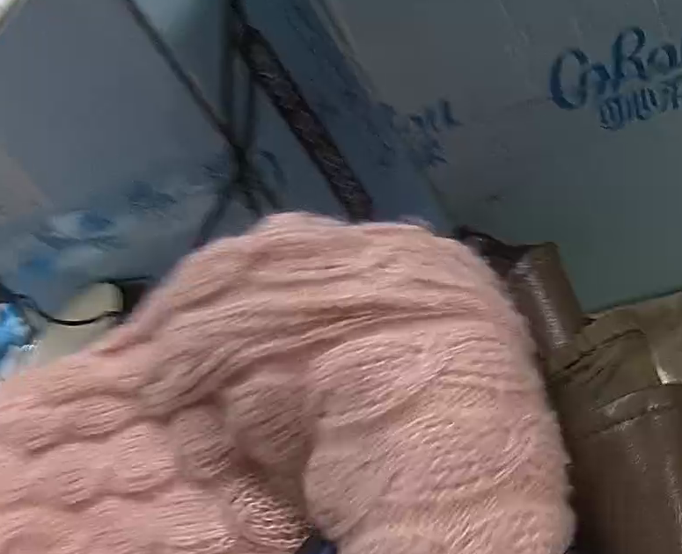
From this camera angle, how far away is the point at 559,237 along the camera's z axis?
0.233 metres

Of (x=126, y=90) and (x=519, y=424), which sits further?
(x=126, y=90)

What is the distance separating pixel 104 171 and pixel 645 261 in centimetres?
28.0

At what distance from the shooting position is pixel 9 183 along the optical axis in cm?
43.2

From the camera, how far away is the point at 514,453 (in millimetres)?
127

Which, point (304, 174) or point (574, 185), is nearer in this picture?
point (574, 185)

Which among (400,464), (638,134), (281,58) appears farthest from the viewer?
(281,58)

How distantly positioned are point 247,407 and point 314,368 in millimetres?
23

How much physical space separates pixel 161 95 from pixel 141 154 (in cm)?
5.3

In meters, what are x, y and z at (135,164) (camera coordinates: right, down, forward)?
(-0.108, -0.061, 0.330)

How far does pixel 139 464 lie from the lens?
17.3cm

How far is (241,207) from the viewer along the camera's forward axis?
0.297 metres

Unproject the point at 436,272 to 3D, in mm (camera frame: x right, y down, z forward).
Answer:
(22, -1, 152)

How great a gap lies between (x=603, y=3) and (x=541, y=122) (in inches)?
1.83

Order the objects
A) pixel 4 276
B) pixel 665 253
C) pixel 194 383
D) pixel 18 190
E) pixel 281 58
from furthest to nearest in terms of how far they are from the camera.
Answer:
pixel 4 276
pixel 18 190
pixel 281 58
pixel 665 253
pixel 194 383

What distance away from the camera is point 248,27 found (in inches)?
10.28

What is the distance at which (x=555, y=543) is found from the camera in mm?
119

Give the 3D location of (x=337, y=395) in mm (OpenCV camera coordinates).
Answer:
(-1, 26, 143)

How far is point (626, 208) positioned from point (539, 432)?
0.115m

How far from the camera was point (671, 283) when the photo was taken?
0.751ft

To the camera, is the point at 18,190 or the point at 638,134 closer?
the point at 638,134

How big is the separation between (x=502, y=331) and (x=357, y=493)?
49 mm

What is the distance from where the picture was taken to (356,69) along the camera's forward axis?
212 mm
